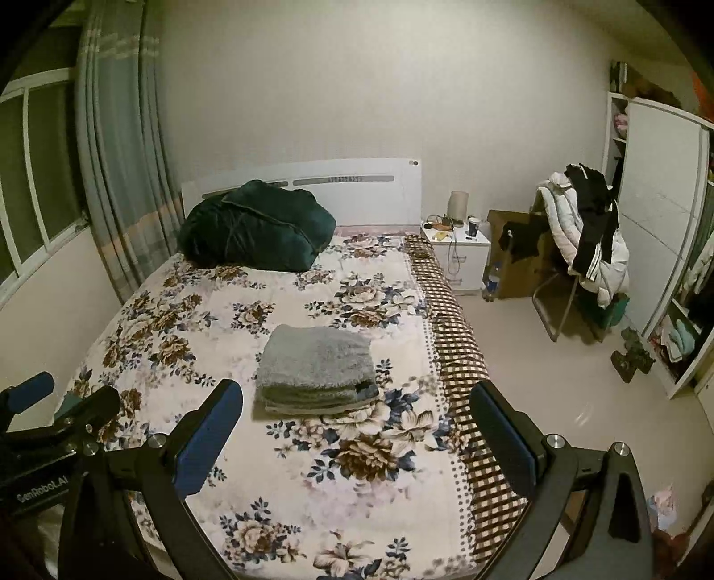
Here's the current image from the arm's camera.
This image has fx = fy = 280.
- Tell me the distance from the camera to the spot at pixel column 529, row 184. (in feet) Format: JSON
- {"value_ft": 5.7}
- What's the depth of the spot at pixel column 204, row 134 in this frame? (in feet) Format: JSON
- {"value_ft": 4.9}
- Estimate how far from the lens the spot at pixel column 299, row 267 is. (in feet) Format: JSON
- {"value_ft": 4.4}
